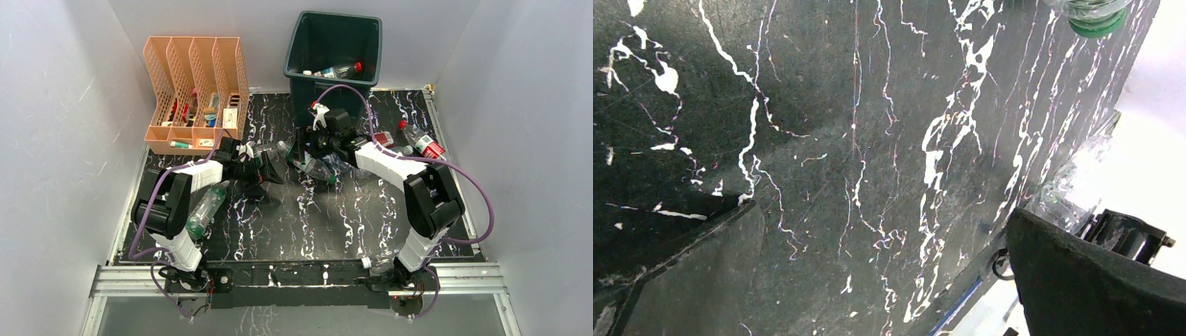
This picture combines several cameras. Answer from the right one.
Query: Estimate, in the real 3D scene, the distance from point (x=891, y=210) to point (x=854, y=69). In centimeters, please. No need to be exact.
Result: Around 10 cm
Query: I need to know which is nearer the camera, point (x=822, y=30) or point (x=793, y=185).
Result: Point (x=822, y=30)
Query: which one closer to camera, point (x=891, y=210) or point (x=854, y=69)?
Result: Point (x=854, y=69)
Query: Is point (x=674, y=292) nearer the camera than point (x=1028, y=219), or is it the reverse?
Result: Point (x=674, y=292)
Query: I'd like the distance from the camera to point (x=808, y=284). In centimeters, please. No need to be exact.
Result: Around 20 cm
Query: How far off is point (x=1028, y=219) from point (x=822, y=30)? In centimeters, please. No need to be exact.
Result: Around 9 cm
